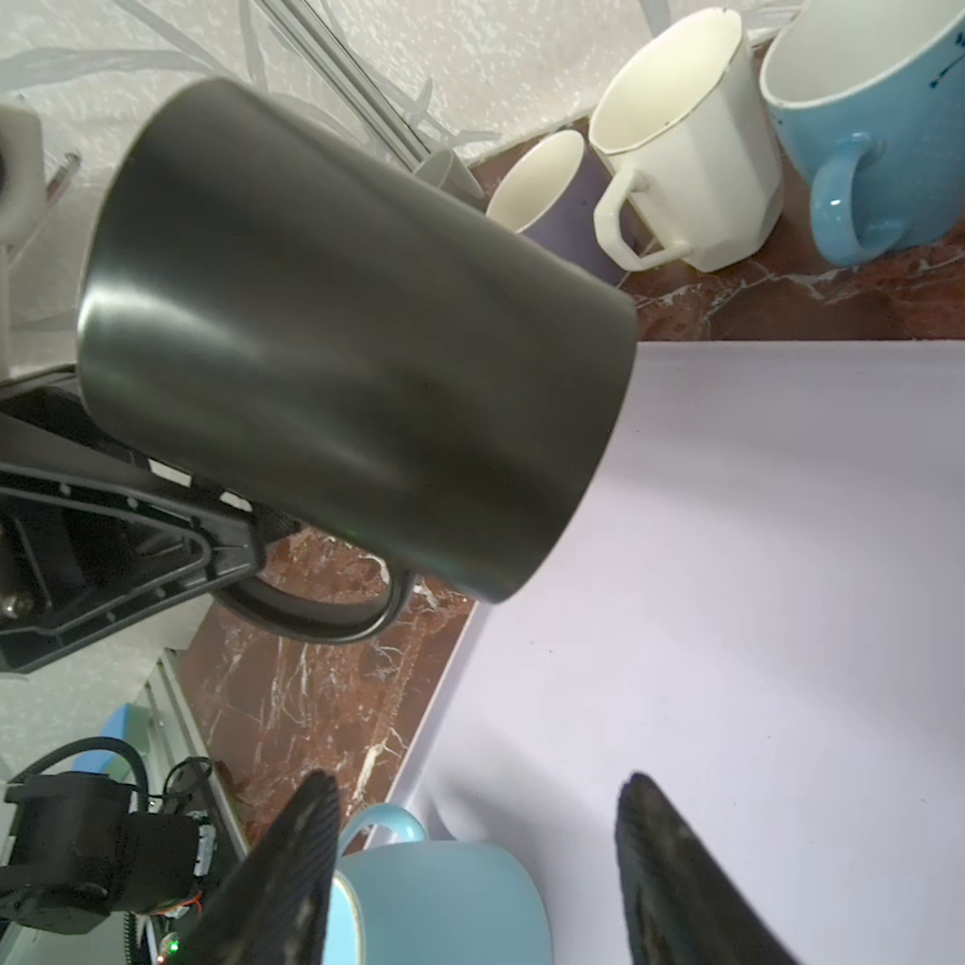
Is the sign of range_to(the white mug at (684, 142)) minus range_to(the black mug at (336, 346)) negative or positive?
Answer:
Positive.
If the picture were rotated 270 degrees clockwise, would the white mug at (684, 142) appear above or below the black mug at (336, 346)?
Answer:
Above.
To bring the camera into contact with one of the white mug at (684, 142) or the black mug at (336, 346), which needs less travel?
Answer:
The black mug.
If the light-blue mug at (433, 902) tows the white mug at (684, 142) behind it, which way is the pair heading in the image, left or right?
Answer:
Left.
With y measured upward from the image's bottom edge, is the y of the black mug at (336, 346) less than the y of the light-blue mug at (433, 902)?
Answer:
No.
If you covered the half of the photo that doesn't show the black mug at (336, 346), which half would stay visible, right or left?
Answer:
Left.
